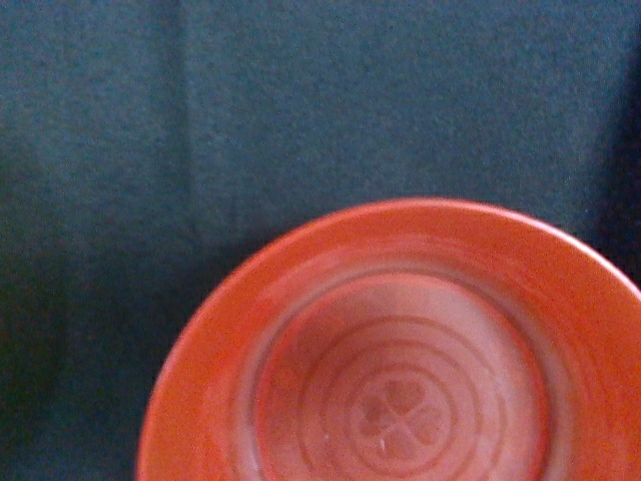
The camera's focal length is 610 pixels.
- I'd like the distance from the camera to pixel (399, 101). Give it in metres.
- The range from the camera to pixel (399, 101) is 0.174 m.
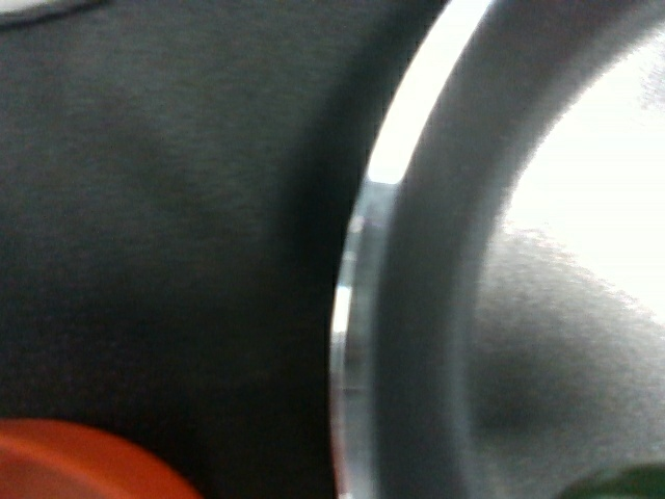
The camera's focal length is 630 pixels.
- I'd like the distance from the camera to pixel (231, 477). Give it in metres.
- The range from the camera to pixel (231, 477) is 0.149 m.
